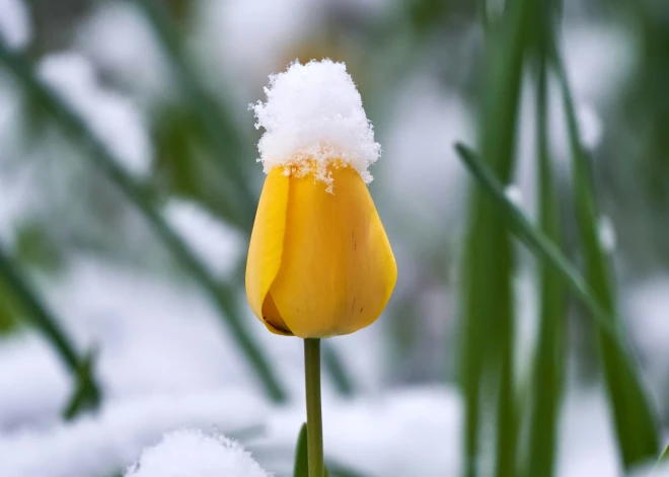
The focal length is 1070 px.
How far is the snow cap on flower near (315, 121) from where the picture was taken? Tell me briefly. 318 millimetres, roughly.
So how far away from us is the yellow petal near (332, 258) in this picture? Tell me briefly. Roughly 315 millimetres.
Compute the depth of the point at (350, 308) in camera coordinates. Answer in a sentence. That's 318 millimetres.
